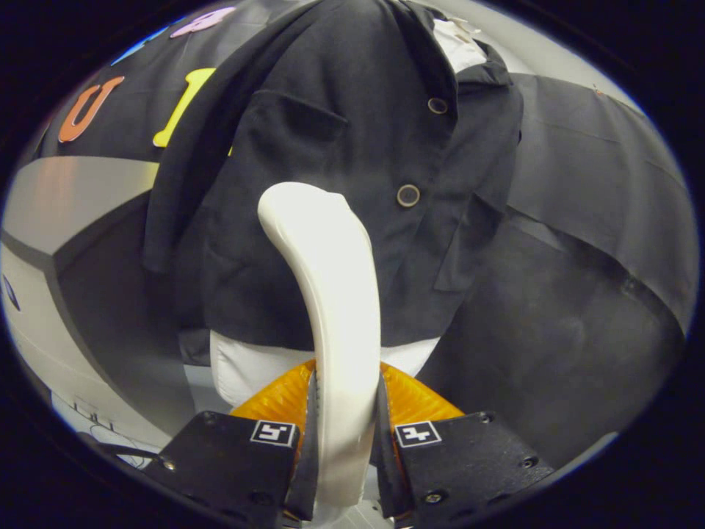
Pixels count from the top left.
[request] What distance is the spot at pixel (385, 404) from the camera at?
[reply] 8.6 cm
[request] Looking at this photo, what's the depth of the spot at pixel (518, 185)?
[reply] 47.7 cm
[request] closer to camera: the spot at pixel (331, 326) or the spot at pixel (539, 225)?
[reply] The spot at pixel (331, 326)
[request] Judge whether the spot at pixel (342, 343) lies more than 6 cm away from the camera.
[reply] Yes
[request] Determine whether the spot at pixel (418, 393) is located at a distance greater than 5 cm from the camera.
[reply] Yes
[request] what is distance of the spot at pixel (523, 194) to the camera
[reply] 46.7 cm
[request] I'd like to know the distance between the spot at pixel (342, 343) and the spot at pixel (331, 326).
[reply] 1.1 cm
